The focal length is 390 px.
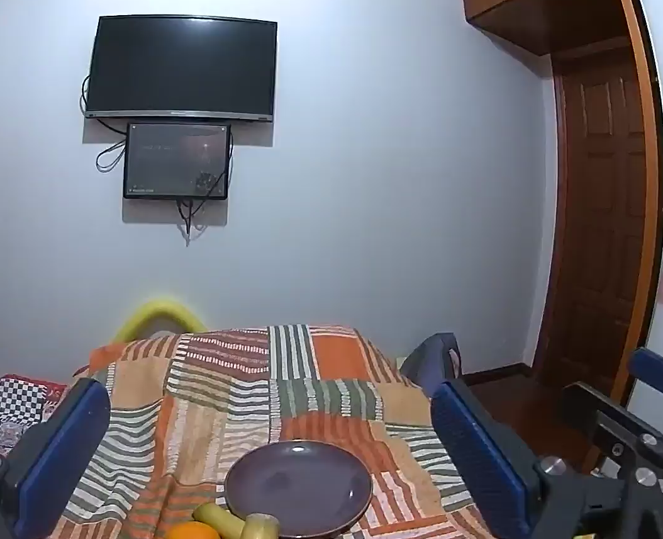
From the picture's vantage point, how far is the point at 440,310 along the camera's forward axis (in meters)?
1.902

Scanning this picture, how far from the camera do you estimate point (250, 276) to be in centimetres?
152.8

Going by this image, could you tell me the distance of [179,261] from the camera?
141.6cm

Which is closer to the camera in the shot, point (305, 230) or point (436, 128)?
point (305, 230)

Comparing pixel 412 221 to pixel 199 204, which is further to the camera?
pixel 412 221

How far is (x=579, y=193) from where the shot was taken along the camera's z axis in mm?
1855

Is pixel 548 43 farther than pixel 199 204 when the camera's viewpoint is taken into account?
Yes

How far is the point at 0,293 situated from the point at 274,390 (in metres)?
1.302

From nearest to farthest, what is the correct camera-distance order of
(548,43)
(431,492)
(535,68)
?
(431,492) < (548,43) < (535,68)

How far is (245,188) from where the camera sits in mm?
1460

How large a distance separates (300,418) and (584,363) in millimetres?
1921

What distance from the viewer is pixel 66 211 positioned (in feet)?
3.990

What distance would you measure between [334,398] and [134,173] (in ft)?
3.483

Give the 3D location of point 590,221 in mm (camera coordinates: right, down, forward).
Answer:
(1459, -257, 1797)

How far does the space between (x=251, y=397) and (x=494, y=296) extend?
172.1 centimetres

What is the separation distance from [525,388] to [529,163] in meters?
1.305

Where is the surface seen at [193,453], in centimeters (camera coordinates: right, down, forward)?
(-19.7, 27.6, 50.4)

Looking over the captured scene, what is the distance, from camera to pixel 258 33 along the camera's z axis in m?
1.299

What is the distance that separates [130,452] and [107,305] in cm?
103.4

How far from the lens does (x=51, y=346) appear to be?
4.149ft

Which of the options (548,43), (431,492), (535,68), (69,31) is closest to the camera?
(431,492)

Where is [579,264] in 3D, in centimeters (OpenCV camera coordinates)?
(142.3, -2.7, 187.5)

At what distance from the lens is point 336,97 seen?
5.014ft
